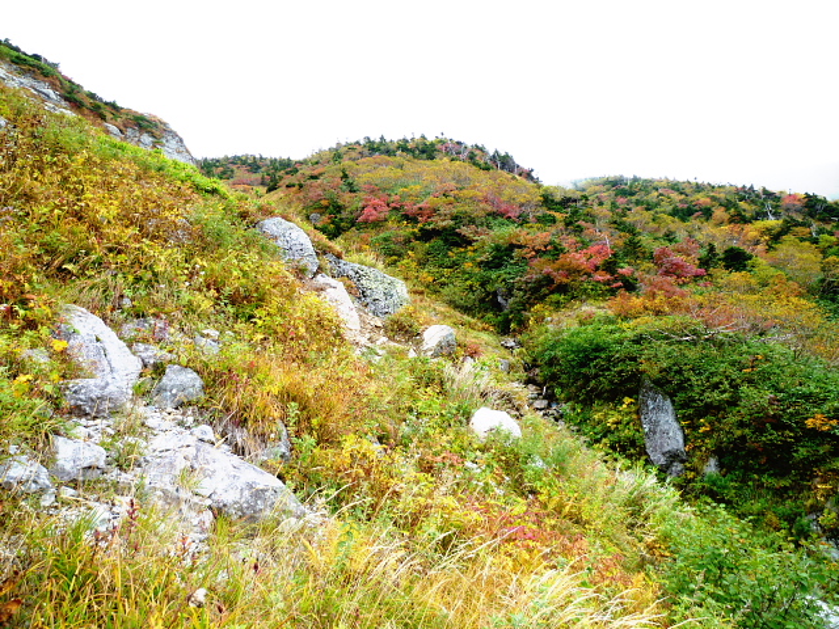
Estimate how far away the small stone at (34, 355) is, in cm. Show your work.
Edge pixels: (22, 353), (50, 358)
Actual size ≈ 18.9 cm
Size in pixels = √((50 − 22)² + (358 − 353)²) = 28 px
Focal length ≈ 380 px
Depth = focal length × actual size ÷ size in pixels = 380 × 18.9 ÷ 28 = 256.5 cm
